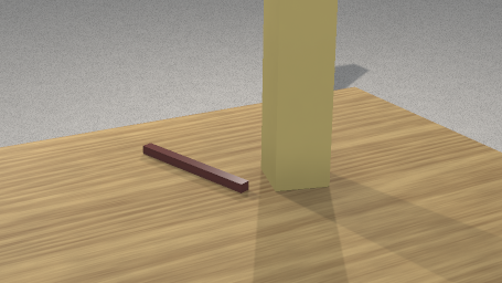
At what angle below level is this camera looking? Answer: 22 deg
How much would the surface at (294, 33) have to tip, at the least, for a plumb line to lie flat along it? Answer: 0 deg
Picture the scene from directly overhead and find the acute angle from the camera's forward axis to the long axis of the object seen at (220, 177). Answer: 48 deg
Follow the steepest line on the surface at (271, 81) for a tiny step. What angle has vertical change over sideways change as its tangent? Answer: 90 deg
